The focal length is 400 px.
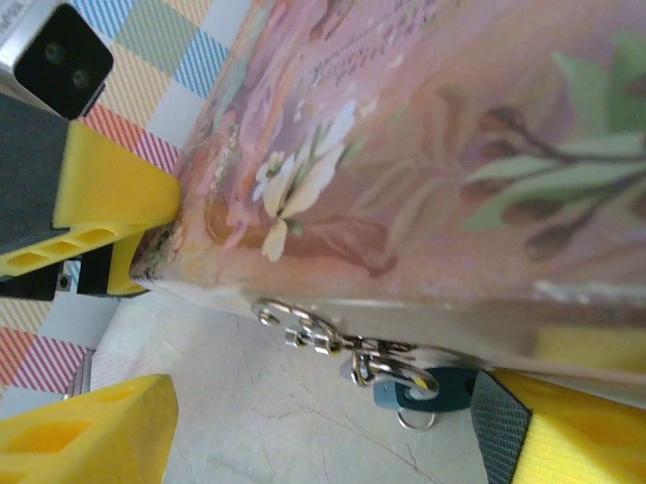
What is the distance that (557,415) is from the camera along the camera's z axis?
6.9 centimetres

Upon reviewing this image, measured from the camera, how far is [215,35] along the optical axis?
60.7cm

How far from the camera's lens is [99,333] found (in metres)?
0.63

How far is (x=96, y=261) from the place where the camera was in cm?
19.6

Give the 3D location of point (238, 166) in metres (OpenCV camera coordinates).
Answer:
(-0.022, -0.021, 0.111)

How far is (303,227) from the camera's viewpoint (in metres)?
0.07

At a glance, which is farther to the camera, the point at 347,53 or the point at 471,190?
the point at 347,53

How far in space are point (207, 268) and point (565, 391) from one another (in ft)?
0.26

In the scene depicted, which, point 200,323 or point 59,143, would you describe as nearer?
point 59,143

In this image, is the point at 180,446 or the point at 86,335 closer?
the point at 180,446

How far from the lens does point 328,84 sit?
8.6cm

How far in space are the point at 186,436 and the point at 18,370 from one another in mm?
497

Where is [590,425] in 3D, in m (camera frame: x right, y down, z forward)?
(0.049, 0.033, 0.071)

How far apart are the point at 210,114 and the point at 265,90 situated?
0.05 meters

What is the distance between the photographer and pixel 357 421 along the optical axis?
151 millimetres

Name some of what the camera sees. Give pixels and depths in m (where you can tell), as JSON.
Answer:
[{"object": "metal hasp", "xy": [309, 329], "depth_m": 0.073}, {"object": "blue padlock", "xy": [450, 394]}, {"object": "thin wire ring", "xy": [414, 417]}, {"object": "pink illustrated tin", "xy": [424, 151], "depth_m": 0.052}]

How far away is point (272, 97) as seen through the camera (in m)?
0.12

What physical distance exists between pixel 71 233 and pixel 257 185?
68 mm
